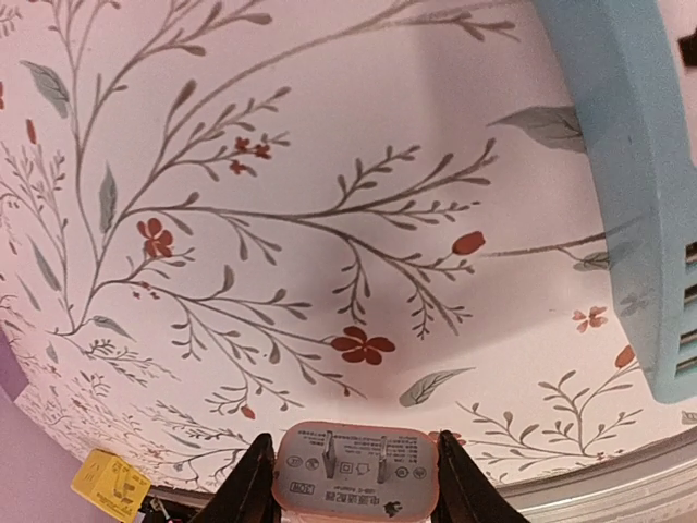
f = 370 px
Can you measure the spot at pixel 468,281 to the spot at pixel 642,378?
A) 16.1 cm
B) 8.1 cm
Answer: B) 8.1 cm
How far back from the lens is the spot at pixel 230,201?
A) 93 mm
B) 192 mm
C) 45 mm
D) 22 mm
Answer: A) 93 mm
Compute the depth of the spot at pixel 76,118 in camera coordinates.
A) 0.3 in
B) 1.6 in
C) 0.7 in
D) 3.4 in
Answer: D) 3.4 in
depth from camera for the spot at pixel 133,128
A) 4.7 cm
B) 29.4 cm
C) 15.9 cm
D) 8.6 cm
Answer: D) 8.6 cm
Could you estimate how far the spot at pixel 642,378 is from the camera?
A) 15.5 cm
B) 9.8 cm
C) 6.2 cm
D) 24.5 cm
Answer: B) 9.8 cm
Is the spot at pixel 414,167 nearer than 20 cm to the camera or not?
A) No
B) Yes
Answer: B) Yes
